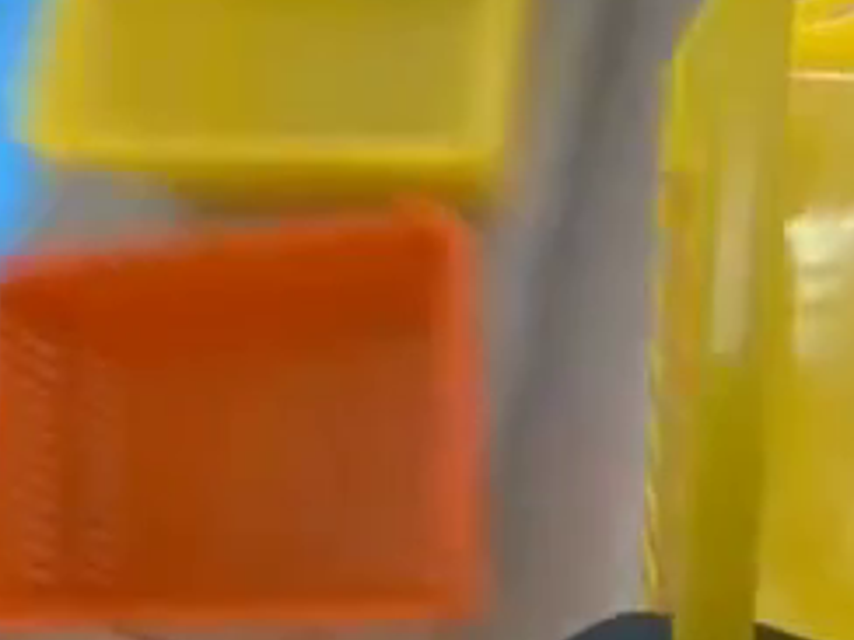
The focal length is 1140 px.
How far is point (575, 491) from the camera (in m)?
0.403
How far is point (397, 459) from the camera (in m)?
0.377
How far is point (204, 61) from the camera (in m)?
0.404
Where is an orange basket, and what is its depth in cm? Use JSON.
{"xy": [229, 375], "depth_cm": 39.4}
